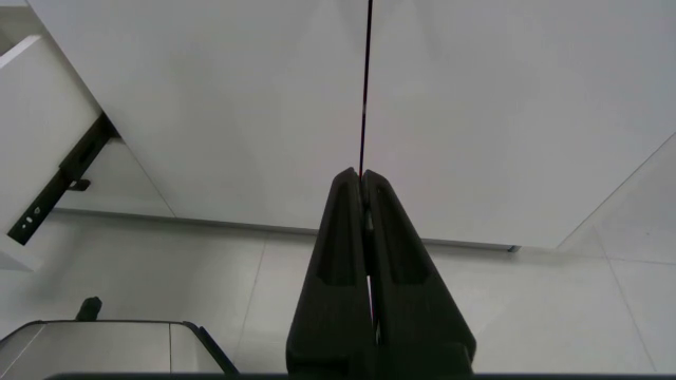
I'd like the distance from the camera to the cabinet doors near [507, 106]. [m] roughly 0.39 meters
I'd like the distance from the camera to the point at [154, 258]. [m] roughly 0.76 meters
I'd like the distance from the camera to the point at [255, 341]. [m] roughly 0.65 meters
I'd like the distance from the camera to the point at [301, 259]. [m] roughly 0.74 meters
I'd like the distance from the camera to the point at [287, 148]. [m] roughly 0.49 meters
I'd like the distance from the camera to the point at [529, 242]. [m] roughly 0.60 meters
